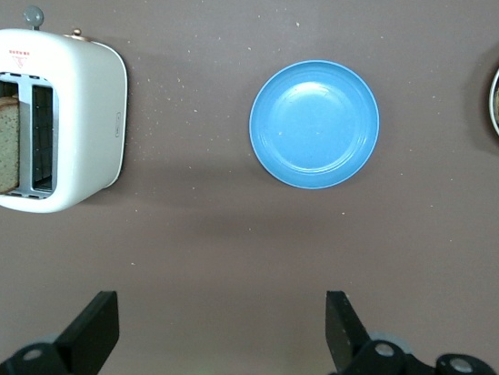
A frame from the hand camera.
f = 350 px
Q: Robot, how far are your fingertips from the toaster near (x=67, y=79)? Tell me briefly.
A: About 35.1 centimetres straight-line.
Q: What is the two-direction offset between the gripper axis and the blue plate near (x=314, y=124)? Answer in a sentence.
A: Move the gripper 11.8 centimetres to the right and 9.2 centimetres up.
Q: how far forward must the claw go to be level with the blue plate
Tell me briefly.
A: Something like 40.3 centimetres.
